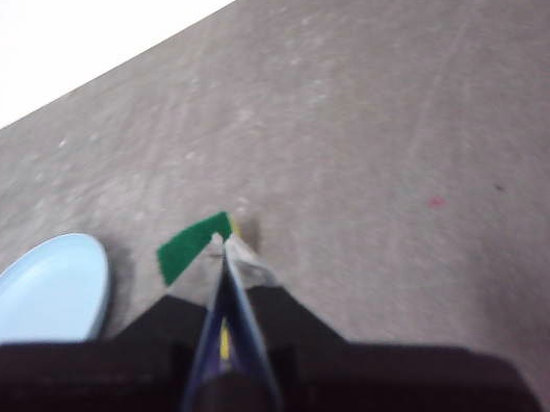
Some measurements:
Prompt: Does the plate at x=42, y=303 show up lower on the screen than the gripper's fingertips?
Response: Yes.

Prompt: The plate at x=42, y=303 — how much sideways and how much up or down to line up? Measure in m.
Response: Left 0.181 m / down 0.228 m.

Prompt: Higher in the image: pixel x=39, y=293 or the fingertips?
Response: The fingertips.

